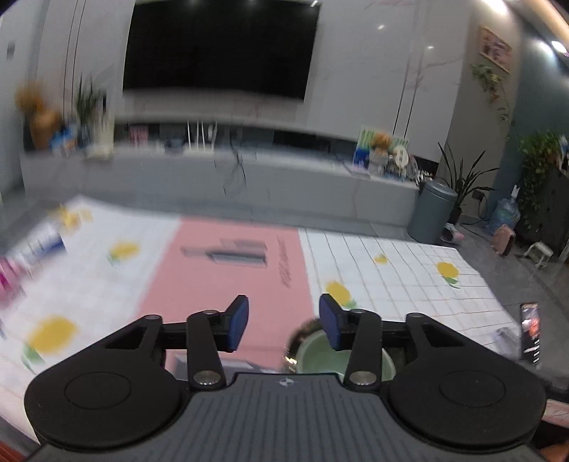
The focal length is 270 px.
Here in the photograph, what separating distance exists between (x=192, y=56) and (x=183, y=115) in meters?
0.403

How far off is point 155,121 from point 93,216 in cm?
125.5

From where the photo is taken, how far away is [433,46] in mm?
1265

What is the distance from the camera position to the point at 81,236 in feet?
1.555

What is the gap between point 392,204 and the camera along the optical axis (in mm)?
1625

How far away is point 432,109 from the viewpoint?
1.516 meters

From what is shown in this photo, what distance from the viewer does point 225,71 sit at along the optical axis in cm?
130.9

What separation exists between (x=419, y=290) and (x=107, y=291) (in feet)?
2.014

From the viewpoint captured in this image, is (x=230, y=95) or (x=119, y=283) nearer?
(x=119, y=283)

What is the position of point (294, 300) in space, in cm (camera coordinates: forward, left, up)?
(44.2, -1.6, -10.8)

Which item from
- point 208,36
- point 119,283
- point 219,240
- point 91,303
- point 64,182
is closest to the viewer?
point 91,303

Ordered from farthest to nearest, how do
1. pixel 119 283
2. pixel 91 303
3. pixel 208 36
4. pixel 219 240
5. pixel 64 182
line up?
pixel 64 182
pixel 208 36
pixel 219 240
pixel 119 283
pixel 91 303

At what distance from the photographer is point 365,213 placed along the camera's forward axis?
5.421 feet

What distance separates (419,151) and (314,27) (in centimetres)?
112.9

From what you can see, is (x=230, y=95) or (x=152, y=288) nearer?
(x=152, y=288)

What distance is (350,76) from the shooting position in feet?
4.655

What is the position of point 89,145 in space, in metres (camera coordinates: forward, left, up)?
(1.402, 1.372, 0.641)

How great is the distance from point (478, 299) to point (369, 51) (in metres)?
1.566

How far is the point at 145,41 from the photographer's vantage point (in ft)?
3.730

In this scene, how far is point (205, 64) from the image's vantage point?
1.274 metres

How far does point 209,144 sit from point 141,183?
49.6 centimetres

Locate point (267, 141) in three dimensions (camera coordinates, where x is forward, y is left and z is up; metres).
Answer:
(1.647, 0.118, 0.625)

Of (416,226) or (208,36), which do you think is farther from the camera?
(416,226)
